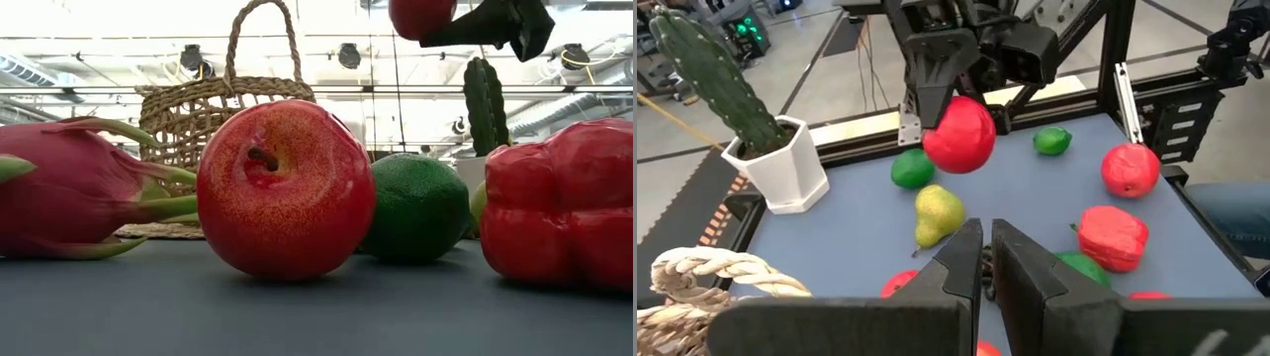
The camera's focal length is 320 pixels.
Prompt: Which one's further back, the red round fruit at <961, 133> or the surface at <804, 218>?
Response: surface at <804, 218>

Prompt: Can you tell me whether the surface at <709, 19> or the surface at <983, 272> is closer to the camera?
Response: surface at <983, 272>

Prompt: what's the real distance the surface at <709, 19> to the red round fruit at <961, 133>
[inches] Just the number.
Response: 198.3

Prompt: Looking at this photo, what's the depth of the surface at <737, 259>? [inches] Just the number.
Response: 5.0

